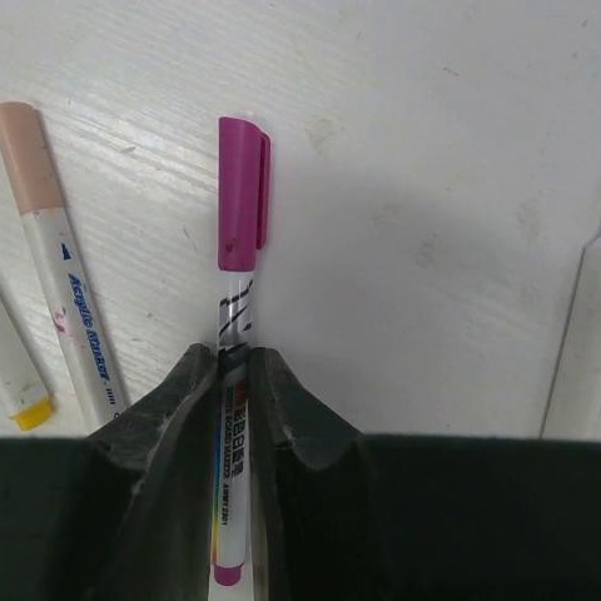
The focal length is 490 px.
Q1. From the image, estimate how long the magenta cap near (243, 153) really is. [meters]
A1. Around 0.040 m, longest side.

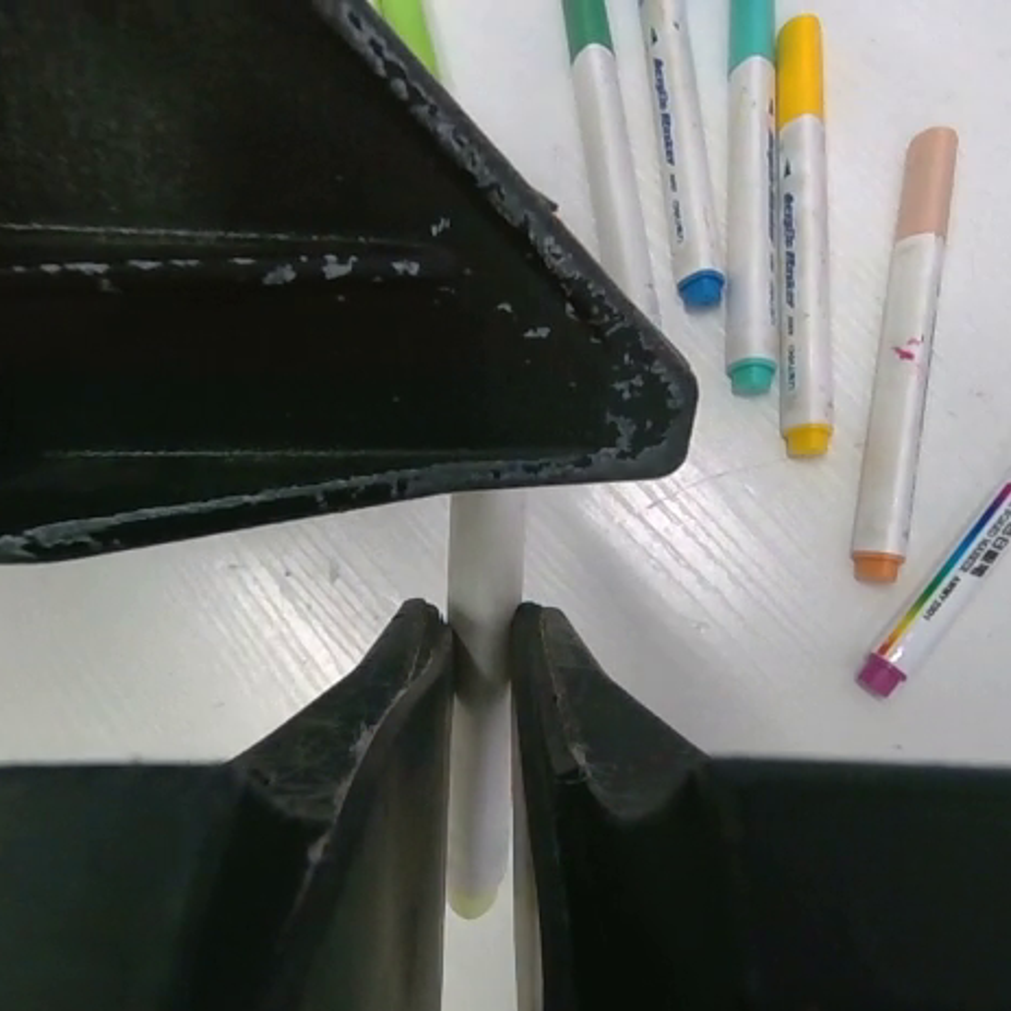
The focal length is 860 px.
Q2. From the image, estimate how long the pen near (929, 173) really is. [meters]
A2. Around 0.123 m, longest side.

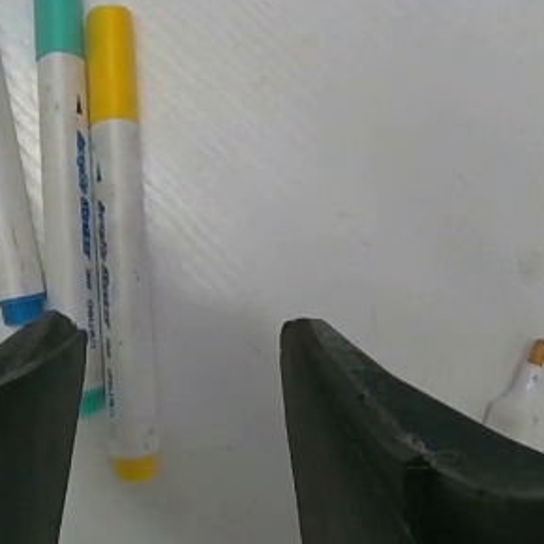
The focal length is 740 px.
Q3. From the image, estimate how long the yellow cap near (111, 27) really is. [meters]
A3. Around 0.029 m, longest side.

